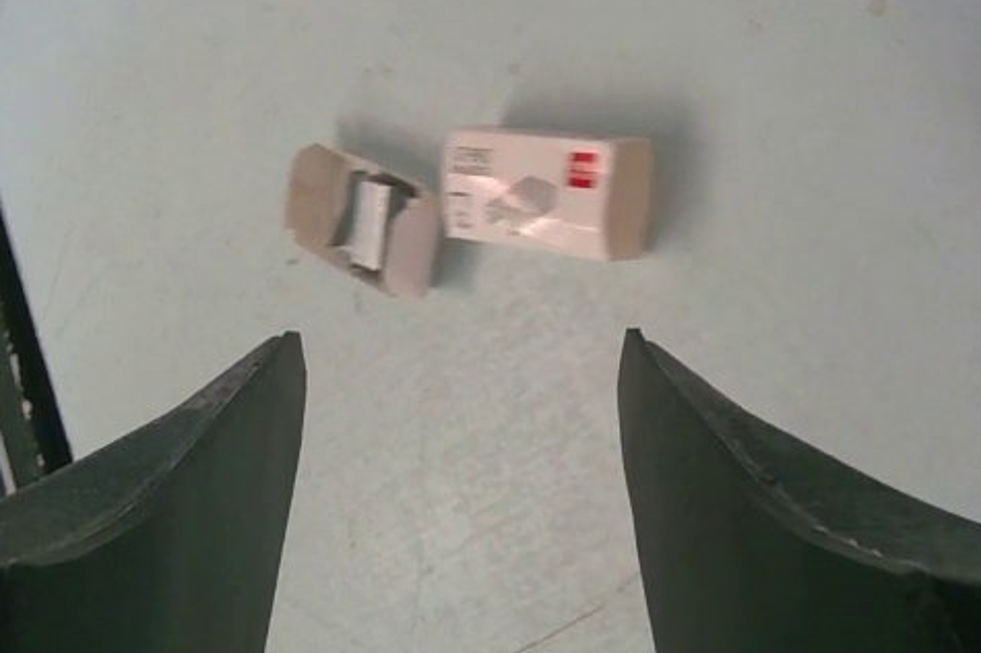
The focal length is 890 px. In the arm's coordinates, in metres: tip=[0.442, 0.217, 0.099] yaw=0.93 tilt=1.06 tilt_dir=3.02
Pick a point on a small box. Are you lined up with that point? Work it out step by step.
Small box: pixel (542, 191)
Spot straight below the gripper: (702, 315)
Gap right in the image ≈ -0.034 m
Gap up in the image ≈ 0.030 m
Image right, in the arm's axes = (cos(yaw), sin(yaw)) = (cos(0.93), sin(0.93)) = (0.598, 0.802)
Image up, in the arm's axes = (-sin(yaw), cos(yaw)) = (-0.802, 0.598)
Move = gap right × image right + gap up × image up = -0.034 × (0.598, 0.802) + 0.030 × (-0.802, 0.598) = (-0.044, -0.009) m
New position = tip + move = (0.442, 0.217) + (-0.044, -0.009) = (0.398, 0.208) m
Distance to move = √((-0.044)² + (-0.009)²) = 0.045 m
Lined up (within 0.02 m)? 0.045 ≥ 0.02, so no
